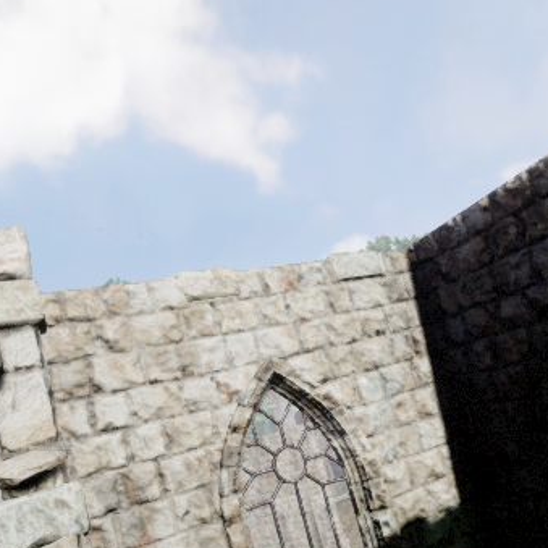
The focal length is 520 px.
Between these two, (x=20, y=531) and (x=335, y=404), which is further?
(x=335, y=404)

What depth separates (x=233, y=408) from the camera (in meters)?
5.95

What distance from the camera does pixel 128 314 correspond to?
591 cm

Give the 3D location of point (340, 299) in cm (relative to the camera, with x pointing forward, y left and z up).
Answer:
(709, -90, -39)

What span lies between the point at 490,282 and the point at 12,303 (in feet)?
17.4

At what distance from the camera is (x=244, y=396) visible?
5.98m

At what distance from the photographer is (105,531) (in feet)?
16.2

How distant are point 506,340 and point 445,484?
2118 mm

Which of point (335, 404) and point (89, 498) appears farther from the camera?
point (335, 404)

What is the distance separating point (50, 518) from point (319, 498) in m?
27.0

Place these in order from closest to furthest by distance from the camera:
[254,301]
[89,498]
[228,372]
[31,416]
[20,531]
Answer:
[20,531], [31,416], [89,498], [228,372], [254,301]

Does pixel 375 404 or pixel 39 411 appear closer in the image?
pixel 39 411

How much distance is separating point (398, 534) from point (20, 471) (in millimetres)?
4767

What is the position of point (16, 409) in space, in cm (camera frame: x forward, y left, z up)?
(366, 188, -100)

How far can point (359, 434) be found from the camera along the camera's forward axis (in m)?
6.37

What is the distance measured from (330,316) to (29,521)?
4.55 metres

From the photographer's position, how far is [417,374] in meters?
7.13

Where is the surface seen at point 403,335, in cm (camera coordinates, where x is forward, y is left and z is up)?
(728, -183, -90)

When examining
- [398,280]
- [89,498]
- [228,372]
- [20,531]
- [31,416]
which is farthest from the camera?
[398,280]

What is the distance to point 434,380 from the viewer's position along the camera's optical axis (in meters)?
7.20

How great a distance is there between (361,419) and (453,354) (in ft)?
5.42

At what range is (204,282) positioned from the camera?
640cm

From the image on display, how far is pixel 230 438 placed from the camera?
5.72 meters
